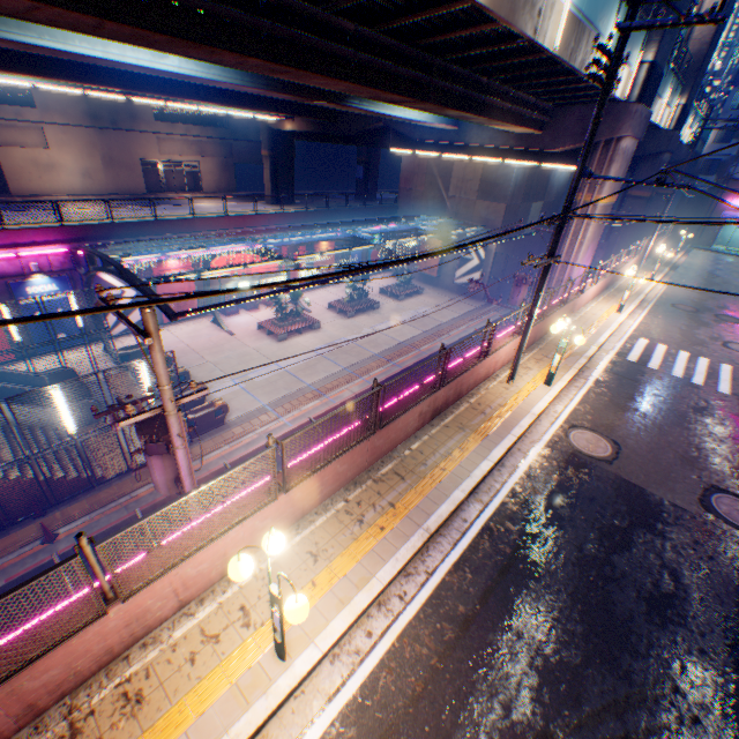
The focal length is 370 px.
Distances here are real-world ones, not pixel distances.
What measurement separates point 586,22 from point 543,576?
17.0 meters

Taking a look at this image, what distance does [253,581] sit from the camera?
6109mm

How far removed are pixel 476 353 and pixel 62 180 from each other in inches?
1713

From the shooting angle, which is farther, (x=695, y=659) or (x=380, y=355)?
(x=380, y=355)

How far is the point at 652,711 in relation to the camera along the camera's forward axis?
5242mm

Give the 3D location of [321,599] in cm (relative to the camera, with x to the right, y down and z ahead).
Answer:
(-77, 371, 595)

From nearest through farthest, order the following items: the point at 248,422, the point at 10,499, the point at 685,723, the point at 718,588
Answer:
the point at 685,723 → the point at 718,588 → the point at 10,499 → the point at 248,422

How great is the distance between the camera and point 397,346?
27.2 metres

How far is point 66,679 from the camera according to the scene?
4.57 m

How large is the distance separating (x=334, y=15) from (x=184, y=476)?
38.7ft

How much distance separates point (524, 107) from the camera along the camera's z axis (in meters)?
18.4

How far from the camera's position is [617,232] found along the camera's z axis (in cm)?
3169

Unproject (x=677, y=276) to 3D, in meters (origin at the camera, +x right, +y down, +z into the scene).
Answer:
(23.92, -7.22, 28.72)

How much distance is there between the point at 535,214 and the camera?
3884 centimetres

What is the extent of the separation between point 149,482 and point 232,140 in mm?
44455

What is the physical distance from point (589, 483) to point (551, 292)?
24.6ft

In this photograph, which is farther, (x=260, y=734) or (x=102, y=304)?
(x=102, y=304)

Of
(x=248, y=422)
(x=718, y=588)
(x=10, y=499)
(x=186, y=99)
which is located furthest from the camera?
(x=186, y=99)

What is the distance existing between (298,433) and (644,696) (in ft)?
21.0

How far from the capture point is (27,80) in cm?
2048

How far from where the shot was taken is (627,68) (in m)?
17.1

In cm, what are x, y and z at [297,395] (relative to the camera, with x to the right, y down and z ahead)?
(-410, 148, 2098)

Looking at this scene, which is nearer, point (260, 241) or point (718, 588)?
point (718, 588)
